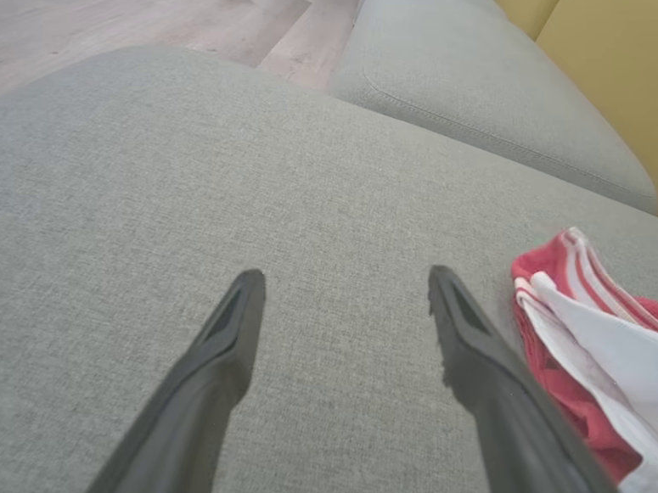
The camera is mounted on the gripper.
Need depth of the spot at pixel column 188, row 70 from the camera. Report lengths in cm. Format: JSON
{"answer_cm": 38.2}
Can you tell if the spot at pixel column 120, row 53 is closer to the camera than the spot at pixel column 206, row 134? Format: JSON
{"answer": false}
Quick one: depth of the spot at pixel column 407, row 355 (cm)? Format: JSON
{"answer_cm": 20.6}
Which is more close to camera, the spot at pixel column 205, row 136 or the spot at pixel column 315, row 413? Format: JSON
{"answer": "spot at pixel column 315, row 413"}
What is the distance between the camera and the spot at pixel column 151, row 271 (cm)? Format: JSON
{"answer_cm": 20.1}
